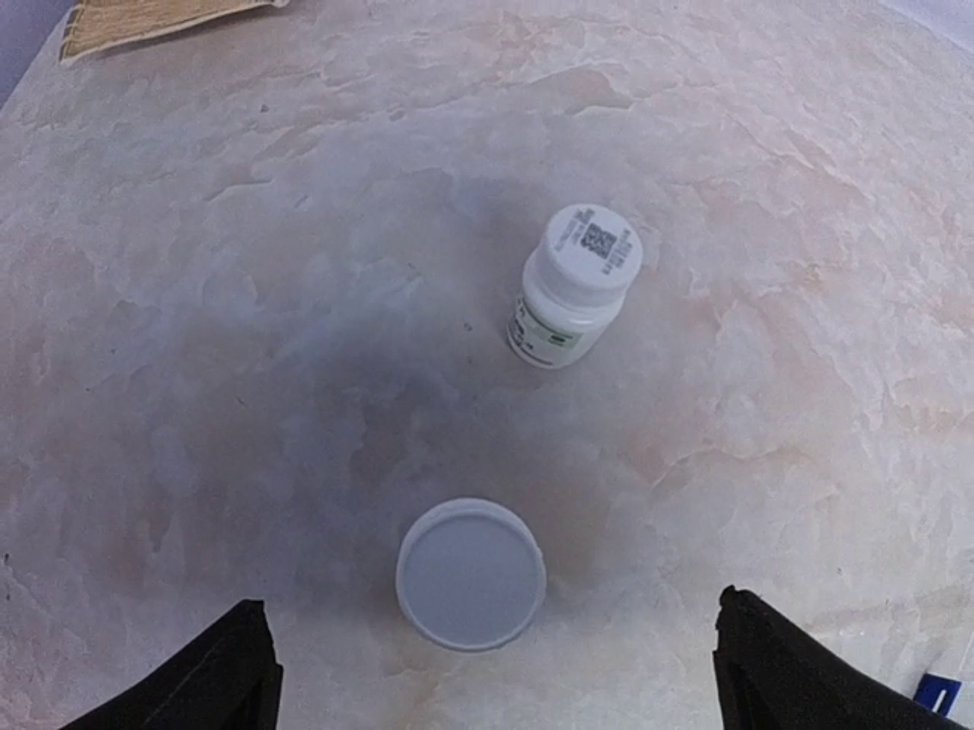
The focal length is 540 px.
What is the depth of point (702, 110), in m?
0.210
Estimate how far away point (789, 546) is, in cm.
15.7
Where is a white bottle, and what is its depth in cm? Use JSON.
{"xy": [583, 266], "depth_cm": 12.6}
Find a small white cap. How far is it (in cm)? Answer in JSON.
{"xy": [472, 578], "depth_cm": 9.9}
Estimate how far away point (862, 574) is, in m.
0.155
